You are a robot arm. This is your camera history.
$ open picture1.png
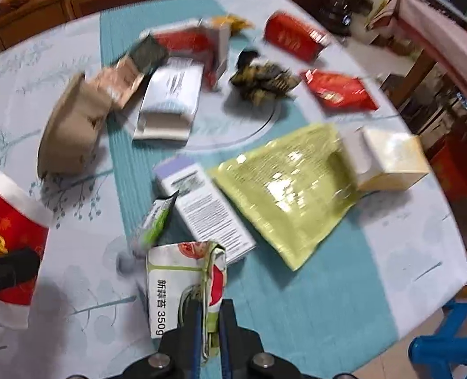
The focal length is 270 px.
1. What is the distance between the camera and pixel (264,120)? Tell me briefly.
Approximately 30.1cm.
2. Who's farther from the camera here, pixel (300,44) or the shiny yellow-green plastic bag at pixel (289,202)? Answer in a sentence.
The more distant is pixel (300,44).
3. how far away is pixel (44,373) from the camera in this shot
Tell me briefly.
Depth: 15.0cm.
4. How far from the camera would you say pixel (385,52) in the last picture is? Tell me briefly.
Maybe 183.5cm.
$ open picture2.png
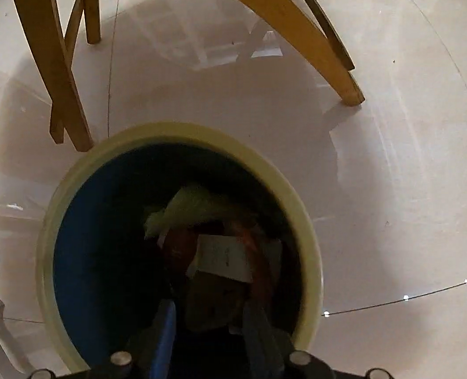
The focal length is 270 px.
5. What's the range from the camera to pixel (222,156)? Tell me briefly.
Roughly 18.4cm from the viewpoint.
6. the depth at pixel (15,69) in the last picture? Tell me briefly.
Somewhere near 63.0cm.
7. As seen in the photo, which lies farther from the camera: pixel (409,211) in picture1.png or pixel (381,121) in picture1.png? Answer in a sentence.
My answer is pixel (381,121) in picture1.png.
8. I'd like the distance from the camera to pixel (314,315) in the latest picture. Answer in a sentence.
The camera is 14.8cm from pixel (314,315) in the latest picture.
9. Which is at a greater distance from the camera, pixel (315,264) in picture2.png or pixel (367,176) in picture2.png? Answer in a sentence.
Pixel (367,176) in picture2.png, it's more distant.
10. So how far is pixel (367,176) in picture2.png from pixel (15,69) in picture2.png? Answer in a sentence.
My estimate is 104.3cm.
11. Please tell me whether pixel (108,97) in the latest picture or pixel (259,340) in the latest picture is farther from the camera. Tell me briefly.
Pixel (108,97) in the latest picture.
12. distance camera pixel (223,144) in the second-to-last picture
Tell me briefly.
Estimated at 27.8cm.
